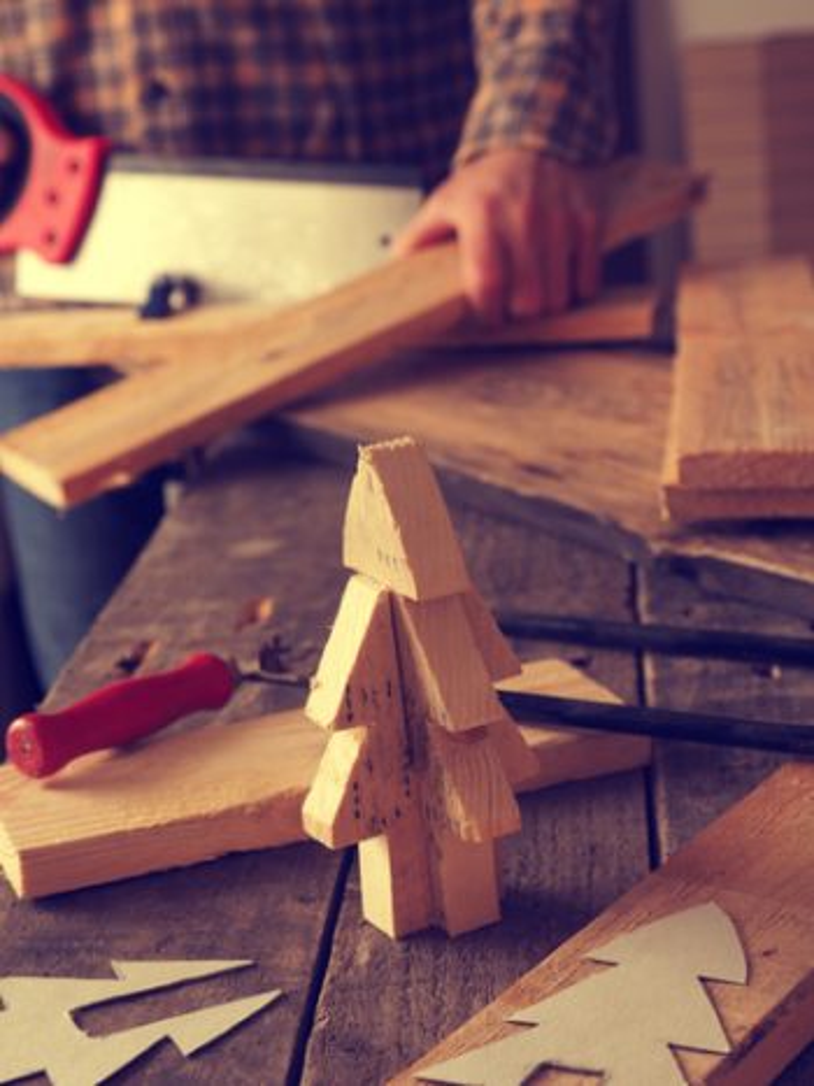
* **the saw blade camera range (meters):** 1.6
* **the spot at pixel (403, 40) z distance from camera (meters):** 1.8
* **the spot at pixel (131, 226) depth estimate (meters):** 1.6
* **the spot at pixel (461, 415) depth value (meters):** 1.4
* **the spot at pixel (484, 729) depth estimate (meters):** 0.9
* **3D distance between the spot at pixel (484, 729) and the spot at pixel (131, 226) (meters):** 0.8
